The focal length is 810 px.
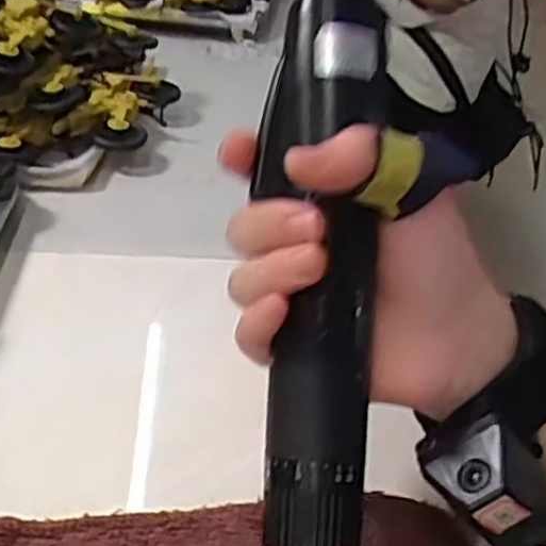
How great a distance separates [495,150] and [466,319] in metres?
1.189

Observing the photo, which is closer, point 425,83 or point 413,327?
point 413,327

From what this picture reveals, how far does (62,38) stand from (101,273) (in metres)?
0.199

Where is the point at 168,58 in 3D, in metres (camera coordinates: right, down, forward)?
(-0.088, -0.183, 0.710)

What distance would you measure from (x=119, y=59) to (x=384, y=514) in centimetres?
43.0

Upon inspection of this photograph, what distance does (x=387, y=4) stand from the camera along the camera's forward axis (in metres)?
1.082

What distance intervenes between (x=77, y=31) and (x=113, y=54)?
0.119ft

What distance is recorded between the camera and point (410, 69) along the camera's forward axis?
108.8 centimetres

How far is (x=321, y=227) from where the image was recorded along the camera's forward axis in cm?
26.0

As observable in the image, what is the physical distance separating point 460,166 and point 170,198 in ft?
3.015

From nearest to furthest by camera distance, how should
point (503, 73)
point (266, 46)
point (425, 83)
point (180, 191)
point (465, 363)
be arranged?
point (465, 363), point (180, 191), point (266, 46), point (425, 83), point (503, 73)

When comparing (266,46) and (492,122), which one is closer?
(266,46)

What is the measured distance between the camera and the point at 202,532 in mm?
309

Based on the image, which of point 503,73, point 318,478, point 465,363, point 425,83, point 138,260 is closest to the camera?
point 318,478

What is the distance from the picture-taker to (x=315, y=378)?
0.280 metres

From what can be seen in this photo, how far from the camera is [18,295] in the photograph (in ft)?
1.458

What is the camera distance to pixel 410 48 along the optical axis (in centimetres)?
108.4

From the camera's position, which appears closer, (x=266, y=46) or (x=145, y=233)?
(x=145, y=233)

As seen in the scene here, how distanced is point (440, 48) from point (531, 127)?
14.58 inches

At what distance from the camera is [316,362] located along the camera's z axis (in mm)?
277

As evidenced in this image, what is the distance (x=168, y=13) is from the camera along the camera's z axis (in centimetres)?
75.5

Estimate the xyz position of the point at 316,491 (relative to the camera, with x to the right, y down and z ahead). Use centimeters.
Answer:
(1.4, 7.0, 25.9)

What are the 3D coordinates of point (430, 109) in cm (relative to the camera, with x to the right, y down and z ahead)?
(23.0, -23.8, 118.6)
